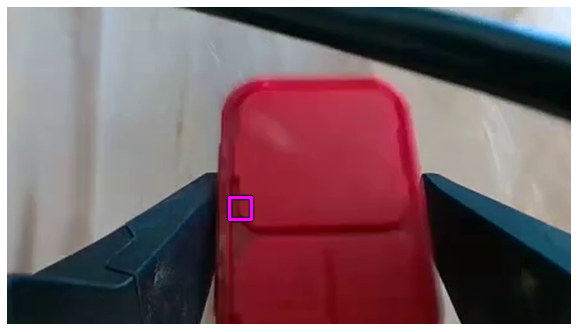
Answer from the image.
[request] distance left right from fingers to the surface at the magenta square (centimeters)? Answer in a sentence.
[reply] Measured left/right from the fingertips, the surface at the magenta square sits 2.0 centimetres to the left.
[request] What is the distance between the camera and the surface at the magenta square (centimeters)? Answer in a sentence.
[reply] The surface at the magenta square appears at a camera distance of 9.1 centimetres.
